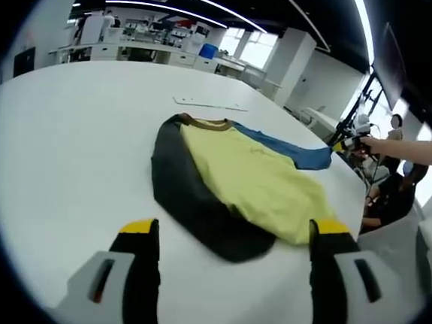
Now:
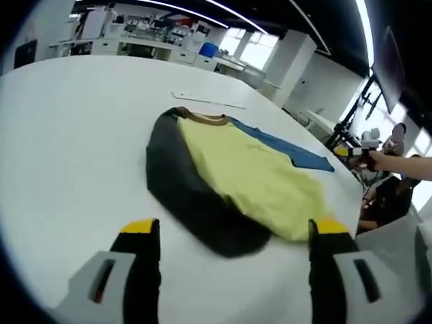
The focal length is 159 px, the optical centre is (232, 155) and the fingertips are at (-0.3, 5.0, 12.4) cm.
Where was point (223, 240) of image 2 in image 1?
[228, 245]
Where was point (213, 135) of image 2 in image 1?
[217, 141]
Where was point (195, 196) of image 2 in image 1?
[201, 205]
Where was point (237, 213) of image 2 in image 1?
[242, 220]
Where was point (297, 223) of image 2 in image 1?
[301, 227]
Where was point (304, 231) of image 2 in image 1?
[306, 233]
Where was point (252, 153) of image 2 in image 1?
[255, 158]
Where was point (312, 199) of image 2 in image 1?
[316, 202]
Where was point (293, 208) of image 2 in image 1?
[297, 212]
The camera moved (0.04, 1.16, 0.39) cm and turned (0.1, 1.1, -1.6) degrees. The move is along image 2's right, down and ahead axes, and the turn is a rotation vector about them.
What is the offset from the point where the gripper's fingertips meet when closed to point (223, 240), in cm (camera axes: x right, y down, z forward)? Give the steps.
In image 1: (228, 245)
Lens distortion: too large to triangulate
Depth ≈ 16.7 cm
Right of the camera ≈ -1.0 cm
Down from the camera ≈ 10.0 cm
Offset = (right, down, depth) − fingertips = (-1.0, 10.0, 16.7) − (-0.3, 5.0, 12.4) = (-0.7, 5.0, 4.3) cm
Between the fingers? no
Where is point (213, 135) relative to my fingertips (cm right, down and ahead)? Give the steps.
In image 1: (217, 141)
Lens distortion: small
Without the rotation = (217, 141) rotated by (-0.1, -1.1, 1.6) degrees = (214, 141)
Disparity in y = 141 − 135 = 6 px, too small to triangulate
Depth ≈ 33.0 cm
Right of the camera = (x − centre x) × depth ÷ focal length = (213 − 232) × 33.0 ÷ 159 = -3.9 cm
Down from the camera = (y − centre y) × depth ÷ focal length = (135 − 155) × 33.0 ÷ 159 = -4.2 cm
Offset = (right, down, depth) − fingertips = (-3.9, -4.2, 33.0) − (-0.3, 5.0, 12.4) = (-3.6, -9.2, 20.6) cm
Between the fingers? no
